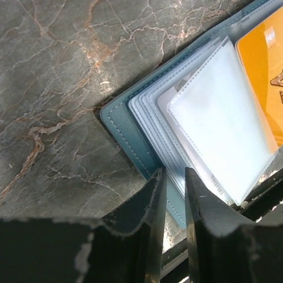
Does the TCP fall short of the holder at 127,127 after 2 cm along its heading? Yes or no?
No.
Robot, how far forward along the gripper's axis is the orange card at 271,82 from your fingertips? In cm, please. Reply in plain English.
Moving straight along its axis, the tool tip reaches the level of the orange card at 271,82 after 5.3 cm.
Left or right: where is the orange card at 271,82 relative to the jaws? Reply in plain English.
To bring the tool in line with the orange card at 271,82, nudge it right.
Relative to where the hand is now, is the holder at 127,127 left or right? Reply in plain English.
Relative to the end effector, the holder at 127,127 falls on the left.
